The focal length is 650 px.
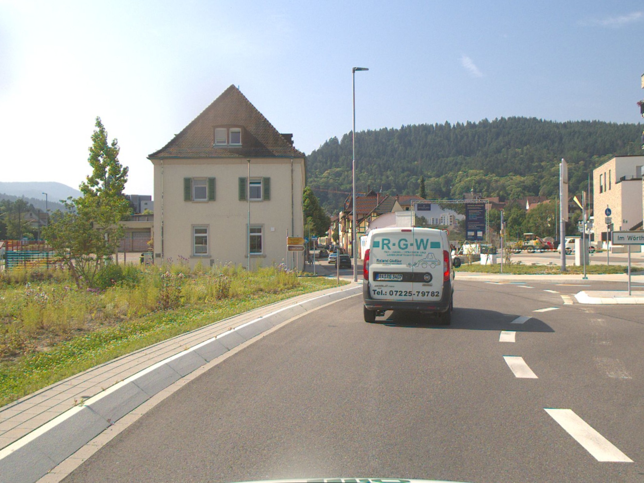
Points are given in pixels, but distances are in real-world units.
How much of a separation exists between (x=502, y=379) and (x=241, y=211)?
4368cm

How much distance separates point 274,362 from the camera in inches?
333

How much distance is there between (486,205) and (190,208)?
81.0 feet

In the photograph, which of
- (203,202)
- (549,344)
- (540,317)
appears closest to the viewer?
(549,344)

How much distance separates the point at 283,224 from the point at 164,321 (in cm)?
3723

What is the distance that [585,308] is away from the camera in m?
17.0

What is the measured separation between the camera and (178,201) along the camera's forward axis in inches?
1971

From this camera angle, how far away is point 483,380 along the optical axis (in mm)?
7300

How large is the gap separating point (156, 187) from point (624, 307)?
129 ft

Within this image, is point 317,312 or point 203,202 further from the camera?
point 203,202

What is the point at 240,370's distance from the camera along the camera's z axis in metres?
7.78

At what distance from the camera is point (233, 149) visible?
50.3 meters

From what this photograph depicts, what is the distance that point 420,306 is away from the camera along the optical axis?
12.1m

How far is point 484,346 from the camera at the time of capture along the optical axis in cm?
983

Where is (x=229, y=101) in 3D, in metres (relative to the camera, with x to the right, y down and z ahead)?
(-7.59, -10.96, 53.26)

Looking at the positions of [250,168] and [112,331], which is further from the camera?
[250,168]

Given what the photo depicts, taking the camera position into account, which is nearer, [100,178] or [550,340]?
[550,340]

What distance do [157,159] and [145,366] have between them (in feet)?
146

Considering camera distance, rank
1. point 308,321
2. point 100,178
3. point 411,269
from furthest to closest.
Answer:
point 100,178 → point 308,321 → point 411,269

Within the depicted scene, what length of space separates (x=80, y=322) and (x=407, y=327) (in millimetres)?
5987

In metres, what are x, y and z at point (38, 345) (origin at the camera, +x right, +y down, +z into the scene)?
(-4.45, 1.55, 10.22)

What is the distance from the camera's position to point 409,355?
29.3ft

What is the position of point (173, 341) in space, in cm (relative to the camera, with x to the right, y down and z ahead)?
(-210, 134, 916)
